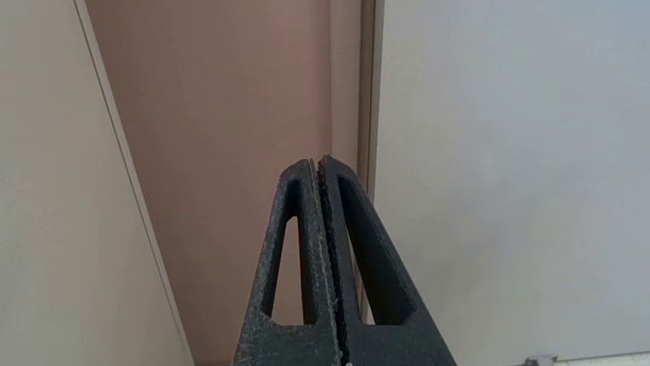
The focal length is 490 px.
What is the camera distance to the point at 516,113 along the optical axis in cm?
59.1

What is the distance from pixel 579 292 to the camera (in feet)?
2.591

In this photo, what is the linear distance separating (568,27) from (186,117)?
0.439 meters

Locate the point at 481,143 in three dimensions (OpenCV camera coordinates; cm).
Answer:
(18.5, -4.7, 61.0)

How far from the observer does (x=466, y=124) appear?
0.592 metres

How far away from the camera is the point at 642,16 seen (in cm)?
54.1

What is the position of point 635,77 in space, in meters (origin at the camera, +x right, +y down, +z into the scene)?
(0.341, -0.116, 0.582)

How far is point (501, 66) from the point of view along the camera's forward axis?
1.821 ft

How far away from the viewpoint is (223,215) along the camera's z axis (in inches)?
27.51

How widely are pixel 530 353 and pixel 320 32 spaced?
66.3 cm

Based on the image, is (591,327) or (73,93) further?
(591,327)

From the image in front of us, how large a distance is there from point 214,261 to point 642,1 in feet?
2.020

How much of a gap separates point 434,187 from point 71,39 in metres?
0.448

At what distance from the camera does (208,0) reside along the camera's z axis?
0.535 meters

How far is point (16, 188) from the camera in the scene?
0.949 ft

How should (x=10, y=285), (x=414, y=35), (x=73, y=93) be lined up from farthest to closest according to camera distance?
(x=414, y=35), (x=73, y=93), (x=10, y=285)

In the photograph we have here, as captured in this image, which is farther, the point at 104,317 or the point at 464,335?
the point at 464,335

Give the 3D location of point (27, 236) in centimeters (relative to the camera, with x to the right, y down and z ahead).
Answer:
(-19.2, 3.4, 29.6)

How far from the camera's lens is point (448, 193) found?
64.9 cm

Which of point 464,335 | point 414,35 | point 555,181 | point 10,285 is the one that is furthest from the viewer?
point 464,335

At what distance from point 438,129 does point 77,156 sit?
0.397 meters

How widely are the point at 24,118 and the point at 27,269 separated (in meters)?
0.099
